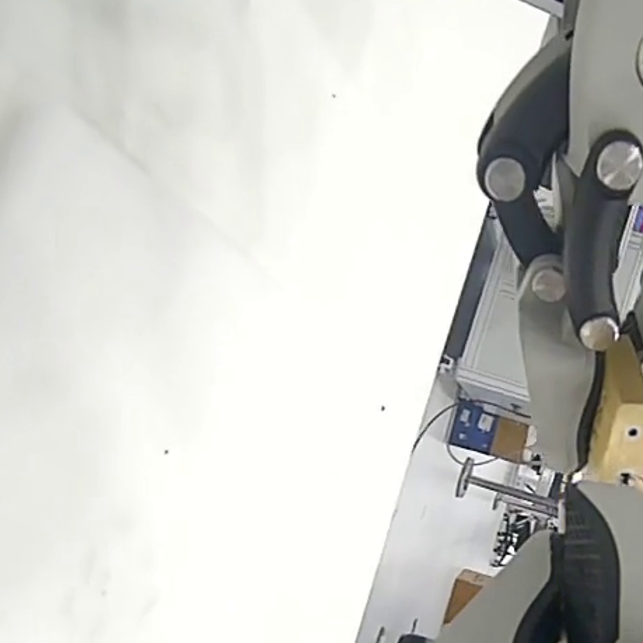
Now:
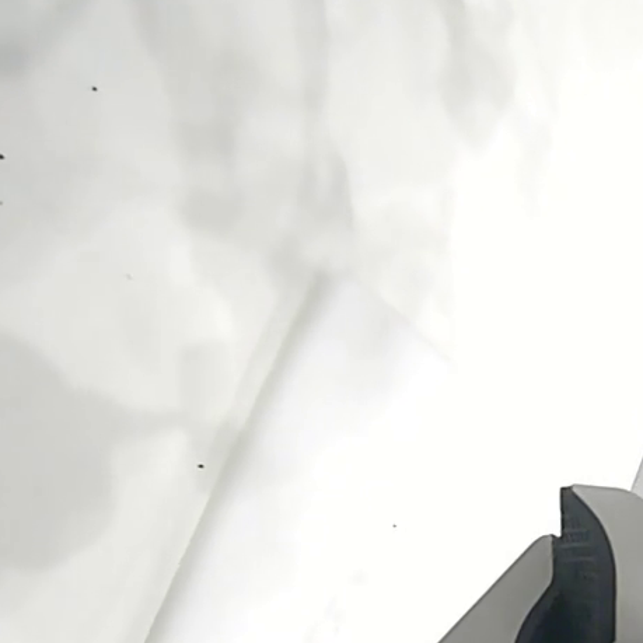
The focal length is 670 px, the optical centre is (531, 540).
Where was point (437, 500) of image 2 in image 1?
[213, 413]
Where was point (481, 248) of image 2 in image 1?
[243, 80]
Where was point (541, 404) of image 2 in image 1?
[330, 286]
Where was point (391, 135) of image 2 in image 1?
out of view
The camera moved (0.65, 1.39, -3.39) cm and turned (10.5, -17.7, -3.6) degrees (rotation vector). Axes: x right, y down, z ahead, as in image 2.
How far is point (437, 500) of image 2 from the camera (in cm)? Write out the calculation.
Match in image 1: (213, 413)
Lens distortion: too large to triangulate
Depth ≈ 30.7 cm
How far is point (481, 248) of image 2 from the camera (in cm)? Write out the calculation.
Match in image 1: (243, 80)
Lens distortion: too large to triangulate
Depth ≈ 27.6 cm
